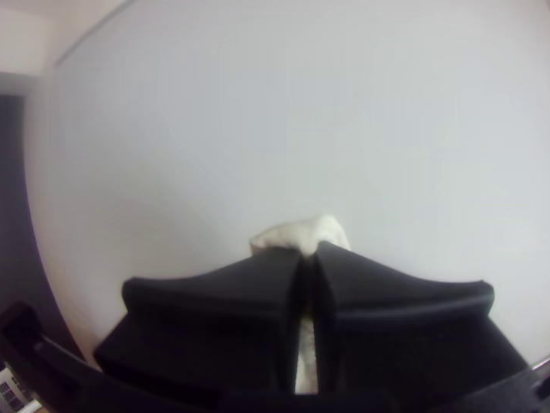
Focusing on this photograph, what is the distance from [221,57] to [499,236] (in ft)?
2.338

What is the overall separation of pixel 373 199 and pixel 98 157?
788 millimetres

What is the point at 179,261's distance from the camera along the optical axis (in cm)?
63.3

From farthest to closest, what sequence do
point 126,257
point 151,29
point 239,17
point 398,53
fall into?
point 126,257 → point 151,29 → point 239,17 → point 398,53

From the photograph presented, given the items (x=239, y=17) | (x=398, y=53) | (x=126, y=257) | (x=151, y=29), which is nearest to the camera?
(x=398, y=53)

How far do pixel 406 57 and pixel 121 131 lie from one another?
28.58 inches

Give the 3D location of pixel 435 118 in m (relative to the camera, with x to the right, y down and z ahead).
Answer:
(0.291, -0.157, 0.396)

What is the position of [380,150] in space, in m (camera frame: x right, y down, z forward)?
(0.191, -0.100, 0.440)

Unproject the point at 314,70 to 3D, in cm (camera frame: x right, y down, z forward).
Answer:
(7.0, -25.5, 44.4)

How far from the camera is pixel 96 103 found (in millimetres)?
653

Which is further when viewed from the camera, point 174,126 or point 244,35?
point 174,126

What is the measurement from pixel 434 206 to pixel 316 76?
1.100 feet

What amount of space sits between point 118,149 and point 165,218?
254 mm

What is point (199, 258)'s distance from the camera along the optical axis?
1.998 ft

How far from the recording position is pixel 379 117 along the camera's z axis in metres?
0.428

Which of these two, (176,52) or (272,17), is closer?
(272,17)

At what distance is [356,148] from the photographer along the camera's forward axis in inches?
17.84

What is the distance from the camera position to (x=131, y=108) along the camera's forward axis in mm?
601

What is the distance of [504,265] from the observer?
1.313 ft

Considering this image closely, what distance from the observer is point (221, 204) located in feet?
1.836

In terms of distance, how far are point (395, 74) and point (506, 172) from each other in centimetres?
30.5

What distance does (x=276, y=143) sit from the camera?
49.6 cm
